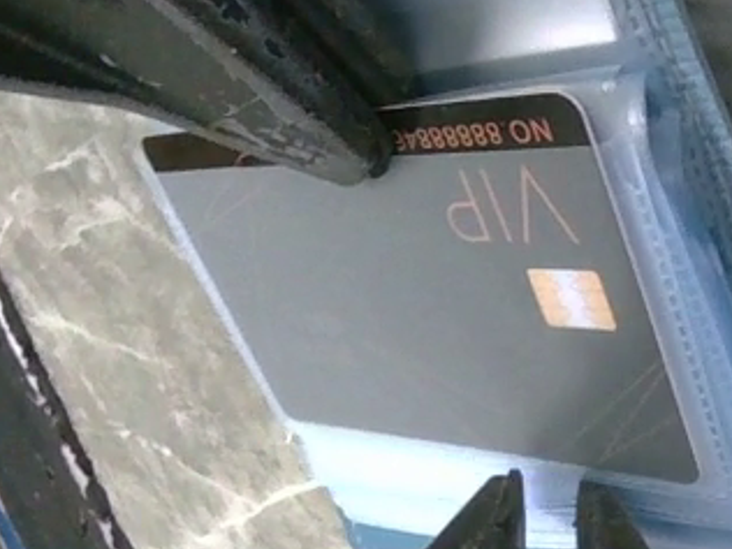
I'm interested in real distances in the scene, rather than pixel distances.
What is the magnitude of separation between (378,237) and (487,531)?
42mm

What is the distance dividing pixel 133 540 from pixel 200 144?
15.6cm

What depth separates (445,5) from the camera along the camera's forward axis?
0.115 m

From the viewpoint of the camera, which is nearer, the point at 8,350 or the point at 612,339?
the point at 612,339

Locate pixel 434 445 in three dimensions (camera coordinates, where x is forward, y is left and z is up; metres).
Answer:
(0.154, -0.011, -0.026)

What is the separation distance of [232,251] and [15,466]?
18.1 centimetres

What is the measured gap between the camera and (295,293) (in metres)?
0.157

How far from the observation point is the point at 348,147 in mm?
121

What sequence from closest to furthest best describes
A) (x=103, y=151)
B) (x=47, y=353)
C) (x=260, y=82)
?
(x=260, y=82), (x=103, y=151), (x=47, y=353)

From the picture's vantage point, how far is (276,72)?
111 millimetres

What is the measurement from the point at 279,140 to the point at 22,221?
0.496 ft

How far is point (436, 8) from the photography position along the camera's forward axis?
11.6cm

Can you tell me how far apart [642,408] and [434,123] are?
4.3 cm

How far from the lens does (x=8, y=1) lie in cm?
11.8

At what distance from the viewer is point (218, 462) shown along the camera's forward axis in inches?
9.12

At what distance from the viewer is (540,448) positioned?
0.452 feet

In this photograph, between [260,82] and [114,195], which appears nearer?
[260,82]

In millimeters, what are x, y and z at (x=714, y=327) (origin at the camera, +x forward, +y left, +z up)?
(108, -39, -6)

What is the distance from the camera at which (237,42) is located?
4.19 inches

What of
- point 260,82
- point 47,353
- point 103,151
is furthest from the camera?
point 47,353

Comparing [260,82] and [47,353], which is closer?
[260,82]

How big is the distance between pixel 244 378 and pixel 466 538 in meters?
0.107

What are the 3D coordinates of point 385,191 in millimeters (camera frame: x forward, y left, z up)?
(130, -3, 10)
